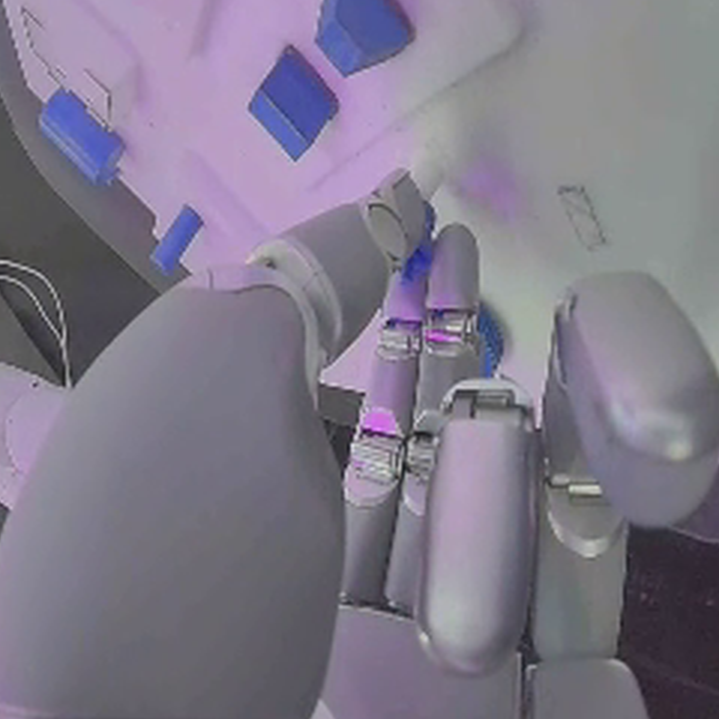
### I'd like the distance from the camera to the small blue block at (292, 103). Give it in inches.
About 4.3in.

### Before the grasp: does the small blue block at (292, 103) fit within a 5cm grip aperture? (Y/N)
Y.

